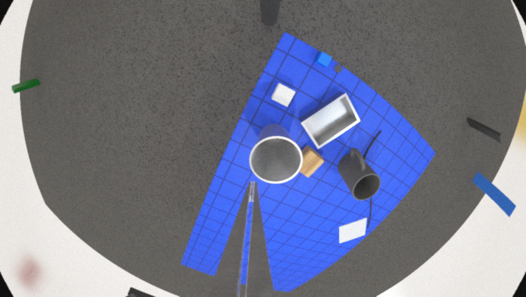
Input: Identify whether the block at (283, 94) is left or right of the gripper in the image.
Output: right
Input: Identify whether the block at (323, 59) is left or right of the gripper in the image.
Output: right
Input: Identify whether the tray at (329, 119) is left or right of the gripper in the image.
Output: right
